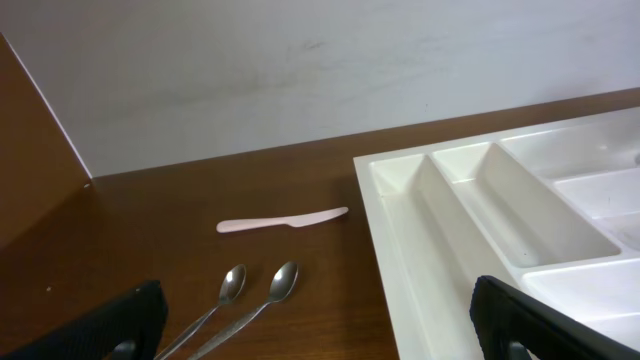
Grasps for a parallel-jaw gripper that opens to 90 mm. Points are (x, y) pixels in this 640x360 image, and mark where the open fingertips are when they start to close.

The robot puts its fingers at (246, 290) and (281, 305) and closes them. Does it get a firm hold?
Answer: No

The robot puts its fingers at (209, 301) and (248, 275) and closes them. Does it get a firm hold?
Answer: No

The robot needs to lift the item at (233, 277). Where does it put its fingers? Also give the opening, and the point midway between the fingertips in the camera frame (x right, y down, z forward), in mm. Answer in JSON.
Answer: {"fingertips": [[213, 279], [255, 288]], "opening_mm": 55, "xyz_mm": [-91, 107, 336]}

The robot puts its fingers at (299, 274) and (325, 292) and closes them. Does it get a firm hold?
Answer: No

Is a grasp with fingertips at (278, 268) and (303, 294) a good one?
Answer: Yes

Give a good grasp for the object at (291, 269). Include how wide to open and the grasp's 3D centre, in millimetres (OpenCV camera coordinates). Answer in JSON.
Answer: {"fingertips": [[273, 268], [309, 295]], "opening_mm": 58, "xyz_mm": [-31, 99, 322]}

